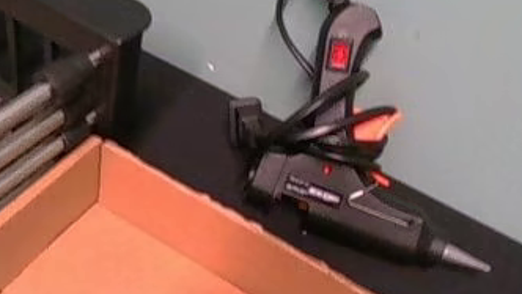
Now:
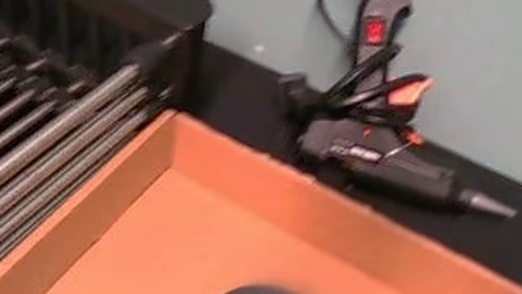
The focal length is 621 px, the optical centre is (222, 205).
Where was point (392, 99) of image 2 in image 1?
[356, 135]
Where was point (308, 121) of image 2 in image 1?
[261, 155]
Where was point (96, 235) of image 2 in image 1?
out of view
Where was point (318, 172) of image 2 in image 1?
[270, 213]
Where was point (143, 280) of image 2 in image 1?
out of view
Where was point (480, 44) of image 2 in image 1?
[457, 76]
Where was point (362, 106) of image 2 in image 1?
[322, 140]
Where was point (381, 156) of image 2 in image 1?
[342, 198]
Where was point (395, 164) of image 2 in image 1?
[357, 208]
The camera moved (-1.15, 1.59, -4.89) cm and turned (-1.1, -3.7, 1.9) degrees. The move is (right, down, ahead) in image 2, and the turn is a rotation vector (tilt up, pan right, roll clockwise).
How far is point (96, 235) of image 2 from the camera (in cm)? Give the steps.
Match in image 1: out of view, so can't triangulate
Depth by eye ≈ 30.9 cm
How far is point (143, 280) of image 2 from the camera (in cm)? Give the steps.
Match in image 1: out of view, so can't triangulate
Depth by eye ≈ 30.2 cm
